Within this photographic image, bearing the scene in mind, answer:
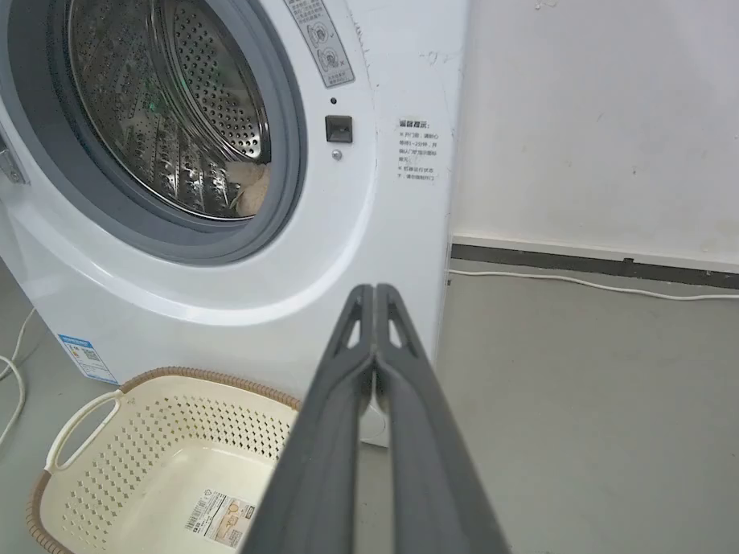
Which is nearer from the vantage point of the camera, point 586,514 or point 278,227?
point 278,227

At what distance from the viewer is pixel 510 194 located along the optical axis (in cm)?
84.8

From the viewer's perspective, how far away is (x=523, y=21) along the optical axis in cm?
65.9

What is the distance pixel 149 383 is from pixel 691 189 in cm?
100.7

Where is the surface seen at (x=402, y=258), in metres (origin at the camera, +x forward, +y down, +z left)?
(0.360, -0.018, -0.030)

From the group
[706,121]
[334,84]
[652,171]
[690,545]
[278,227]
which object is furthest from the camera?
[652,171]

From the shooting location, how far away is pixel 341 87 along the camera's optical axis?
0.30m

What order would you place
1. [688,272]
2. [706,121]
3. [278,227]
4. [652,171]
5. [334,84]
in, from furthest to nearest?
[688,272]
[652,171]
[706,121]
[278,227]
[334,84]

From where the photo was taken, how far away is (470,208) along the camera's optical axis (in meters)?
0.89

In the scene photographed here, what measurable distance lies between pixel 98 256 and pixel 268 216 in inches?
10.91

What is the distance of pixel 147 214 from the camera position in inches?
19.54

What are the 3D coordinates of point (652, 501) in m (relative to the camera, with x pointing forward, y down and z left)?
(0.528, 0.307, -0.387)

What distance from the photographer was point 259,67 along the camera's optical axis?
30.4 cm

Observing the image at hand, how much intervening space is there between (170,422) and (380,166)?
0.51 metres

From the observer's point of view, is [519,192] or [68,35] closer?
[68,35]

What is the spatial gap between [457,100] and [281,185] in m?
0.18

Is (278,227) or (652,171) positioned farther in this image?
(652,171)

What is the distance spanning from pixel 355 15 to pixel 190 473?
616 millimetres

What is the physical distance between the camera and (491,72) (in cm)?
71.8

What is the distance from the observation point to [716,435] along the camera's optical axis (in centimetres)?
59.6

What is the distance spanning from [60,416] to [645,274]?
1.19 metres

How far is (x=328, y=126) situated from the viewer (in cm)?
32.3

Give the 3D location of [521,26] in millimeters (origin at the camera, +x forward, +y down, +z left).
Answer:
(664, -434, -262)
